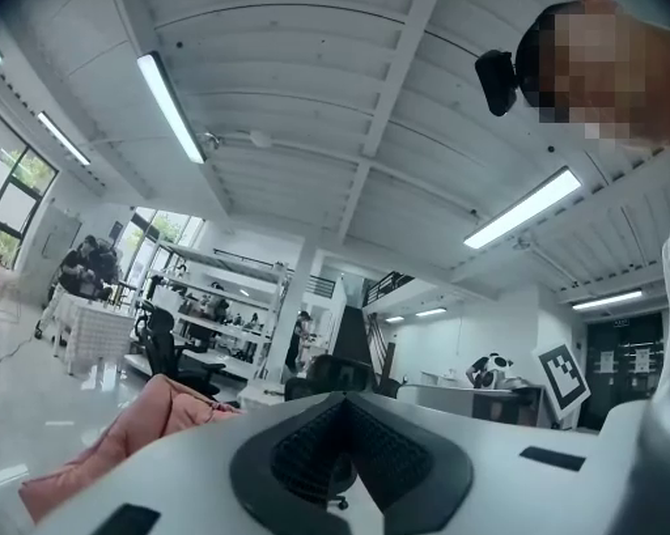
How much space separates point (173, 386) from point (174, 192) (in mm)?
3699

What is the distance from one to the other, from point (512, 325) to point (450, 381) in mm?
1732

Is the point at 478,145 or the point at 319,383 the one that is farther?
the point at 478,145

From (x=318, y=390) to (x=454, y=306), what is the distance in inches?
180.15

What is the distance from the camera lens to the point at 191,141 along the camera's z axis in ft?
4.90

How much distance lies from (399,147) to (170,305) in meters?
3.29

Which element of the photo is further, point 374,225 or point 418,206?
point 374,225

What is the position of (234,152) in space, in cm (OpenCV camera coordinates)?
(-115.8, -136.5, 205.4)

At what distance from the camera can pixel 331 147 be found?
179.2cm

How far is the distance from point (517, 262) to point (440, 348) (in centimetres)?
282.4

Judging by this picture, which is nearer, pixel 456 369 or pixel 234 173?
pixel 234 173

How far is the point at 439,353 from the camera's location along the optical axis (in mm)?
4189

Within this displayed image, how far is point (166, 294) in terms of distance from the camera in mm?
2321

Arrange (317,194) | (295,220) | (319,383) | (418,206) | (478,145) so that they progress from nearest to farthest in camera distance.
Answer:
1. (319,383)
2. (478,145)
3. (418,206)
4. (317,194)
5. (295,220)

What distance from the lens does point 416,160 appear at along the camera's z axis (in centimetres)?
164.8

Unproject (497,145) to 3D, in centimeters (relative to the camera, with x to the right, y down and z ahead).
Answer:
(129.0, -103.5, 121.2)

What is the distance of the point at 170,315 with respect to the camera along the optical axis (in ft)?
4.14

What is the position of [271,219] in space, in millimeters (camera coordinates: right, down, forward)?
(-1023, -796, 3131)

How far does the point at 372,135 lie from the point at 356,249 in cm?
190.8

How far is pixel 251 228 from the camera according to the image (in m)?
3.22

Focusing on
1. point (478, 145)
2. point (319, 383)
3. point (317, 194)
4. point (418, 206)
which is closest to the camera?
point (319, 383)

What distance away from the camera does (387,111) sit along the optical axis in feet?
3.90

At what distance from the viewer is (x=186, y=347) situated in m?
1.87
